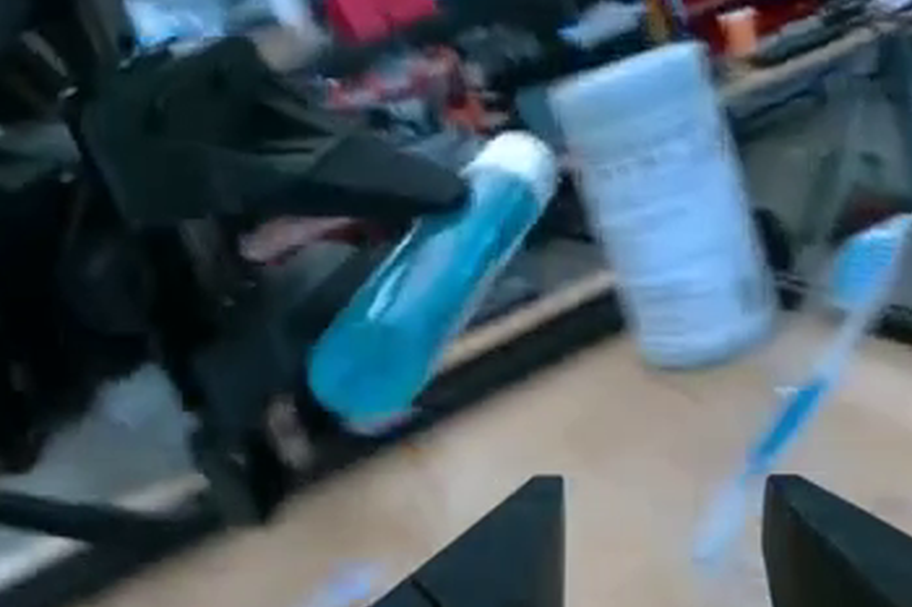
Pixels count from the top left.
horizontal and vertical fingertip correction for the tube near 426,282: Left by 0.04 m, up by 0.01 m
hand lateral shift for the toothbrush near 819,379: Right by 0.08 m
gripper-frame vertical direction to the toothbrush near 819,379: Down
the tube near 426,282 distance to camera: 0.17 m
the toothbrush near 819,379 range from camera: 0.32 m
